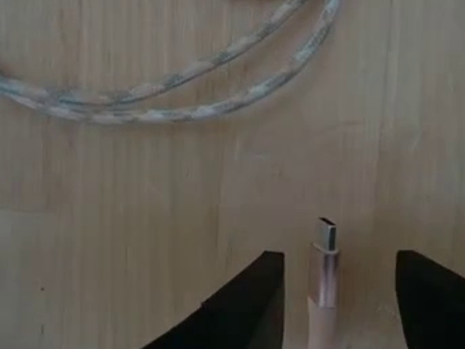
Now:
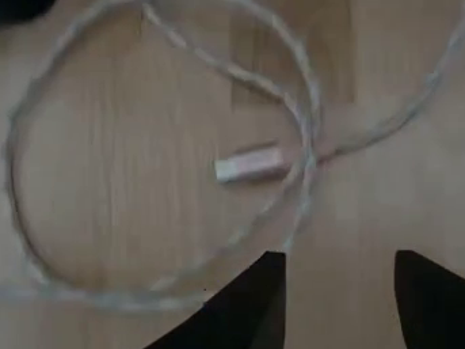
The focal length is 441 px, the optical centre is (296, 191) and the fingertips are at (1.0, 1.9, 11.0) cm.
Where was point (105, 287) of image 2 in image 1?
[73, 89]
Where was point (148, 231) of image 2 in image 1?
[129, 29]
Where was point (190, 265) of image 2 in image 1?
[179, 71]
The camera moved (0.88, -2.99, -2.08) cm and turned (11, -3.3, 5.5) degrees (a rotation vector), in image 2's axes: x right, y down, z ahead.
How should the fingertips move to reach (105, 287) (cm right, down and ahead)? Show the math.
In image 1: (73, 89)
Lens distortion: small
With the camera's turn undone = (73, 89) rotated by (-11, 3.3, -5.5) degrees = (104, 196)
Parallax in y = 196 - 287 = -91 px
Pixels from centre = 196 - 191 = 5 px
Depth = (focal length · move down - pixels from centre · move ahead) / parallax = (441 · (-2.99) - 5 · (-2.08)) / (-91) = (-1318.59 - (-10.4)) / (-91) = -1308.19 / (-91) = 14.4 cm
Right of the camera = (x - centre x) · depth / focal length = (105 - 296) · 14.4 / 441 = -6.2 cm
Down from the camera = (y - centre y) · depth / focal length = (287 - 191) · 14.4 / 441 = 3.1 cm
From the fingertips = (right, down, depth) - fingertips = (-6.2, 3.1, 14.4) - (1.0, 1.9, 11.0) = (-7.2, 1.2, 3.4) cm
Would closing now pinch that exact spot? no
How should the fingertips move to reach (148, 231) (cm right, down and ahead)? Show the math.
In image 1: (129, 29)
Lens distortion: small
With the camera's turn undone = (129, 29) rotated by (-11, 3.3, -5.5) degrees = (155, 136)
Parallax in y = 136 - 231 = -95 px
Pixels from centre = 136 - 191 = -55 px
Depth = (focal length · move down - pixels from centre · move ahead) / parallax = (441 · (-2.99) - (-55) · (-2.08)) / (-95) = (-1318.59 - 114.4) / (-95) = -1432.99 / (-95) = 15.1 cm
Right of the camera = (x - centre x) · depth / focal length = (148 - 296) · 15.1 / 441 = -5.1 cm
Down from the camera = (y - centre y) · depth / focal length = (231 - 191) · 15.1 / 441 = 1.4 cm
From the fingertips = (right, down, depth) - fingertips = (-5.1, 1.4, 15.1) - (1.0, 1.9, 11.0) = (-6.1, -0.5, 4.1) cm
Would closing now pinch that exact spot? no
